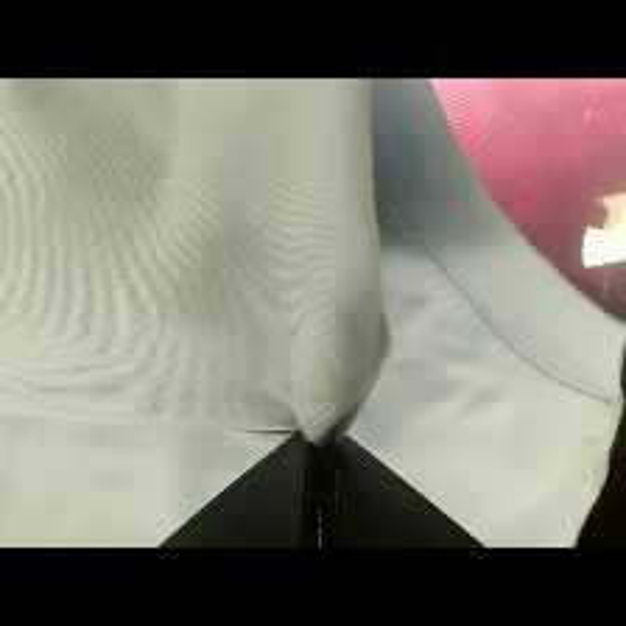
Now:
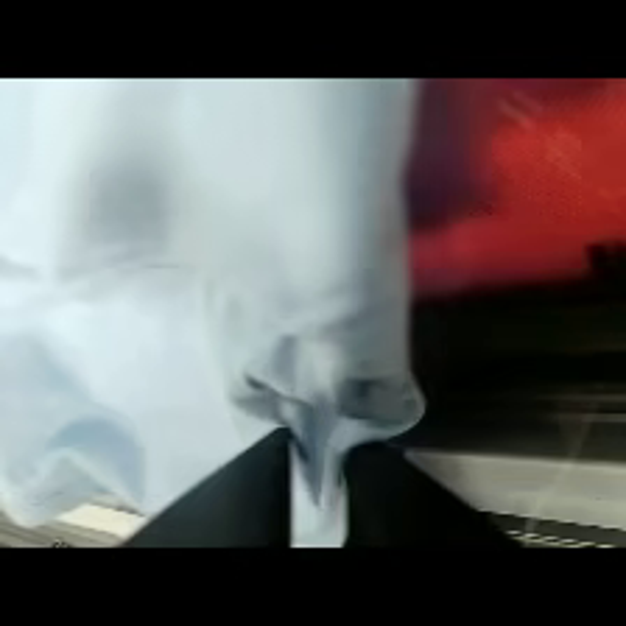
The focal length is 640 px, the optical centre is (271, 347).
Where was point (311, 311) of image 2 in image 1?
out of view
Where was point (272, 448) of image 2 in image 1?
on the gripper
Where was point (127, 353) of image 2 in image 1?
out of view
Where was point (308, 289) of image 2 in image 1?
out of view
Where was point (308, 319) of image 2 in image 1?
out of view
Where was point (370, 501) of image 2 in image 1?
on the gripper
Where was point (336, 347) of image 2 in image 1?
out of view
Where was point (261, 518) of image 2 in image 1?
on the gripper
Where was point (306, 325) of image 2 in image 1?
out of view
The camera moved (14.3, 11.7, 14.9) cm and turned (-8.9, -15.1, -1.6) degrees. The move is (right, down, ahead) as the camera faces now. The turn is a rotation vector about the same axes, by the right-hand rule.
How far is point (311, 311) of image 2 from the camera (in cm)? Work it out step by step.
Same point in image 1: out of view, so can't triangulate
Depth by eye: about 15.1 cm
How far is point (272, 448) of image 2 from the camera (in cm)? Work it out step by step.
Same point in image 1: it moves with the camera, so can't triangulate
Depth by eye: about 14.6 cm
